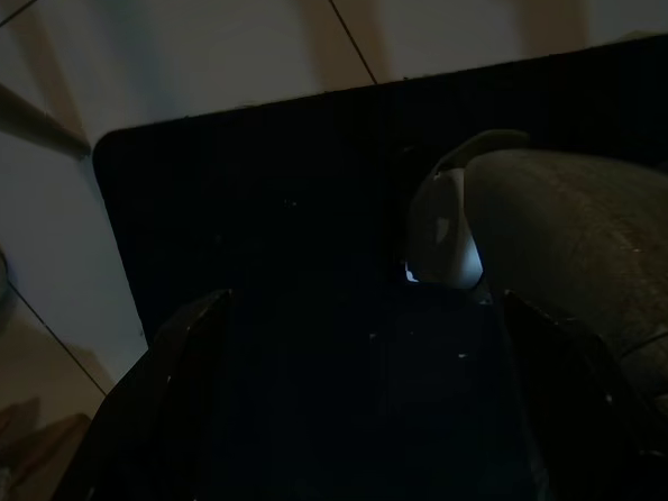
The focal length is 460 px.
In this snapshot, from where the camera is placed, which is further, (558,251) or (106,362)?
(106,362)

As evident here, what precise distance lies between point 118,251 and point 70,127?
0.177 m

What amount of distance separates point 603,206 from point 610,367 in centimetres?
8.4

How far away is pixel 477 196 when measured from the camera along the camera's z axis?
0.230 metres

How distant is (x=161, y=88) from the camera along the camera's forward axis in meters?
0.614

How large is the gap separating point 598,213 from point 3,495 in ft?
2.083

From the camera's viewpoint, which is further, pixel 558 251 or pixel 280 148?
pixel 280 148

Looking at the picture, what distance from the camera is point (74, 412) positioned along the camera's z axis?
28.63 inches

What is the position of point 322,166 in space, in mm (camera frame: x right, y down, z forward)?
(-14, -117, 647)

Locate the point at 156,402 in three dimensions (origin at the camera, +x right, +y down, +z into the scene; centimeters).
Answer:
(-2.8, 2.4, 7.3)

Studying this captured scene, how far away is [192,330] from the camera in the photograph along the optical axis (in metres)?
0.088

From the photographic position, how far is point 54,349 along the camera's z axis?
69.9 cm

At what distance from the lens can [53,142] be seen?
538 mm

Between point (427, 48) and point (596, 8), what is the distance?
0.233 metres

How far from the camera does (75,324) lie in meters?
0.691

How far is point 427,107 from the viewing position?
633mm

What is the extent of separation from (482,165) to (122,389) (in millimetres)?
208

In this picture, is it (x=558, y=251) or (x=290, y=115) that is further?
(x=290, y=115)

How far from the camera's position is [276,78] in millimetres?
617

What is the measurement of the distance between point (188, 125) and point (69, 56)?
169 millimetres

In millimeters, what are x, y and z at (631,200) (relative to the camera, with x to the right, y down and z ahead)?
(93, -16, 142)
